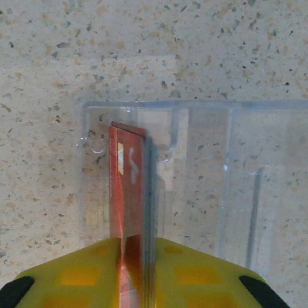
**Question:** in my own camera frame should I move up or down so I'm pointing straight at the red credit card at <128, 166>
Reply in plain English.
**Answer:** Up in the wrist-cam view.

